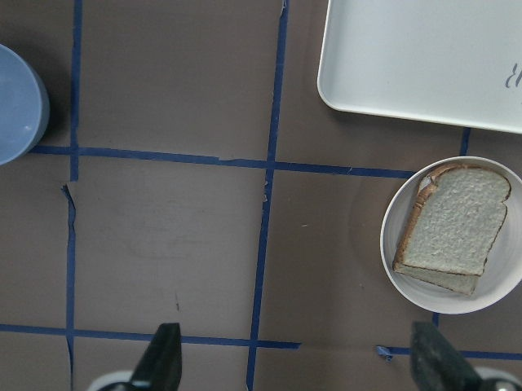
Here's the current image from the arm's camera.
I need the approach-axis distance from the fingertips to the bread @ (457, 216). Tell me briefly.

285 millimetres more.

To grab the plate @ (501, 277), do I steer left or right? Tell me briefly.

Should be right.

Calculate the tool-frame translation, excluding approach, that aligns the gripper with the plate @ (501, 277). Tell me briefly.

Go 292 millimetres right and 83 millimetres down.

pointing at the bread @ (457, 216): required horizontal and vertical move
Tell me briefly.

Correction is 213 millimetres right and 3 millimetres up.

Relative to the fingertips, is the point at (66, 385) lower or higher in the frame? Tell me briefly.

In the frame, the point at (66, 385) appears lower than the fingertips.

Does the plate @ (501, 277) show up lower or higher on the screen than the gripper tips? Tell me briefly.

The plate @ (501, 277) is higher in the photo.

